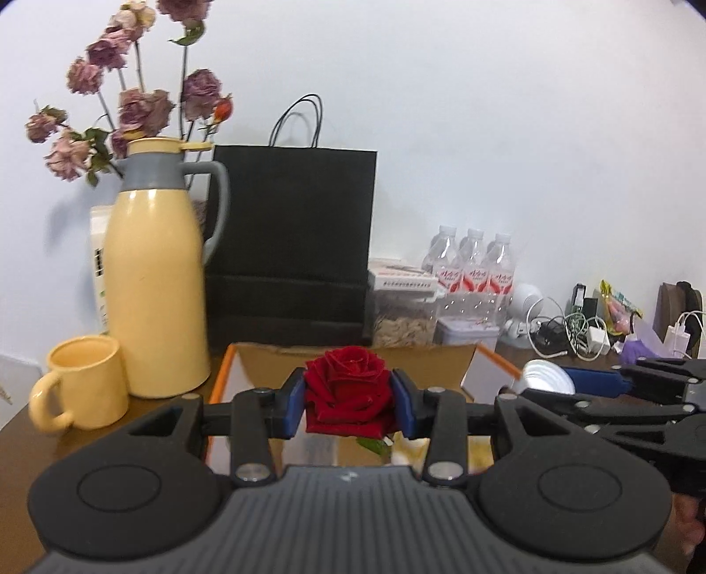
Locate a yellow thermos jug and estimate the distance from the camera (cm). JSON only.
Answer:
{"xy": [155, 281], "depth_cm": 32.5}

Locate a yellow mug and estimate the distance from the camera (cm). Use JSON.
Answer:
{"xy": [84, 385], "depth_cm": 24.9}

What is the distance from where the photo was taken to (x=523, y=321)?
2.081 ft

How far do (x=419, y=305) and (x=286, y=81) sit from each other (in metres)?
0.471

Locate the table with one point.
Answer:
[16, 450]

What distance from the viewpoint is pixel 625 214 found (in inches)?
26.75

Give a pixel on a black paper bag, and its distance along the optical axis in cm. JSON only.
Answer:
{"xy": [291, 238], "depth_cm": 48.2}

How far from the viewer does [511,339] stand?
0.648 metres

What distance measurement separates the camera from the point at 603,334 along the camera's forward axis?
0.612 meters

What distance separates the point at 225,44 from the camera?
47.0 centimetres

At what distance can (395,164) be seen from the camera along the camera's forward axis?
1.902 feet

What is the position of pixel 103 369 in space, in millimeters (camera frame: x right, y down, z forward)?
(-261, 79, 269)

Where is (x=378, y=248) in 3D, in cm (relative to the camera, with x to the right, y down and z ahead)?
(5.1, -8.8, 61.6)

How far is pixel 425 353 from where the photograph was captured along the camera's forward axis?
16.64 inches

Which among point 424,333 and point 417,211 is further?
point 417,211

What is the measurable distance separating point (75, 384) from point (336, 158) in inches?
17.74

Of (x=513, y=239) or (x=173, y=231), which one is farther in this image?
(x=513, y=239)

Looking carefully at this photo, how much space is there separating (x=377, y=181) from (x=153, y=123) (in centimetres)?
39.9

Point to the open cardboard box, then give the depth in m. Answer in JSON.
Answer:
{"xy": [264, 367], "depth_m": 0.384}

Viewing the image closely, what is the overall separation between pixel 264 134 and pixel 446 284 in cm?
43.4

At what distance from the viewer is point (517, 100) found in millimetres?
571

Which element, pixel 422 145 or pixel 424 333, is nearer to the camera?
pixel 424 333
